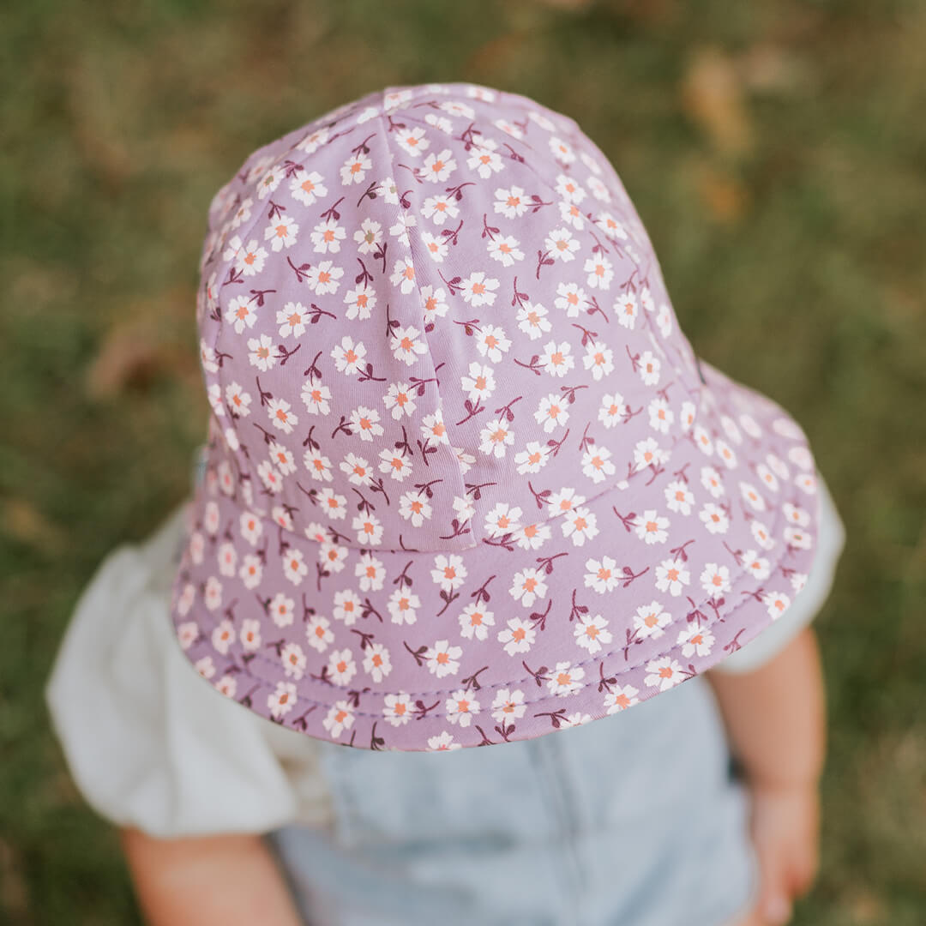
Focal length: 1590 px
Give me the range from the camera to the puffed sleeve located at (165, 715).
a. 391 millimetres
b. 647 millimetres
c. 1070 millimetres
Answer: b.
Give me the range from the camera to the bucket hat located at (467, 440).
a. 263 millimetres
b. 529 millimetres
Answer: b.
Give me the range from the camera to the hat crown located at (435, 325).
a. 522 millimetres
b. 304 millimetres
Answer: a.
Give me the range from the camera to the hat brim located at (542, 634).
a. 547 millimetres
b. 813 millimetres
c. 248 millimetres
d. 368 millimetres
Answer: a.
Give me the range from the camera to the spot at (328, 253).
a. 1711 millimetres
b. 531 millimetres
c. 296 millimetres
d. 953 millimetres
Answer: b.
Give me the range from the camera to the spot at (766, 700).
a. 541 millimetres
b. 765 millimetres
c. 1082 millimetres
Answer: b.
